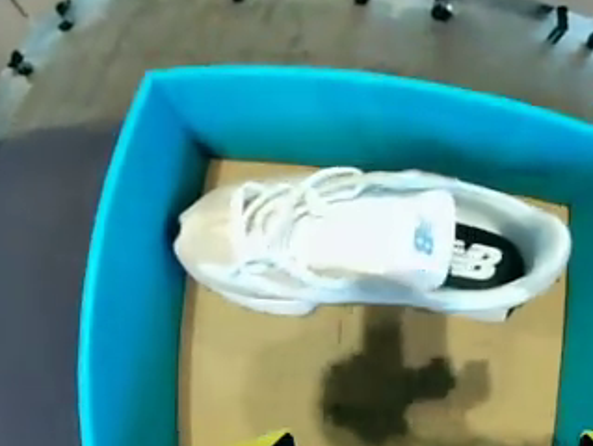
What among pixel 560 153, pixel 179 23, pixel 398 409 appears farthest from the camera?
pixel 179 23

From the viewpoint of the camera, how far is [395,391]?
0.976ft

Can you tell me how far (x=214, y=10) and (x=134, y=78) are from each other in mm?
410

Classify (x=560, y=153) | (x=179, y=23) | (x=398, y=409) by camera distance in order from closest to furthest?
(x=560, y=153), (x=398, y=409), (x=179, y=23)

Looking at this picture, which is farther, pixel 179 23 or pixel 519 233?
pixel 179 23

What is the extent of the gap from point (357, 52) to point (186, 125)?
3.809 ft

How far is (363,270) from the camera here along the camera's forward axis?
226 millimetres

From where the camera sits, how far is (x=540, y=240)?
0.730 feet

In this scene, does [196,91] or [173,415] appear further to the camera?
[173,415]

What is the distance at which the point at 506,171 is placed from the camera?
0.288 meters

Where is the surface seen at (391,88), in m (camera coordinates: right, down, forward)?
(0.052, -0.083, 0.224)

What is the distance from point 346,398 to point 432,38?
54.58 inches

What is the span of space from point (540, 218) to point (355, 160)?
0.532 feet

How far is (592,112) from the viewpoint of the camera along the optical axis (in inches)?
46.14

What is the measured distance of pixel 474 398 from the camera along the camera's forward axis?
285mm

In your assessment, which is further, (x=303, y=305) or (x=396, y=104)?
(x=303, y=305)

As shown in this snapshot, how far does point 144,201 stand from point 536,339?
1.132 ft

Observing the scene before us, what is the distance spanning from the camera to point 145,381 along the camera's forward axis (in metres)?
0.267

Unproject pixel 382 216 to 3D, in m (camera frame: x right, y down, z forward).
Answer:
(0.053, -0.004, 0.241)

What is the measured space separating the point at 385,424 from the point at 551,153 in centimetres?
25.9

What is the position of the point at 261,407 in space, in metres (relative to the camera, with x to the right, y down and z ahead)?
(-0.038, 0.153, 0.310)

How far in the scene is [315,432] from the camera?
0.298 meters

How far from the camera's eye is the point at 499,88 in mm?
1220
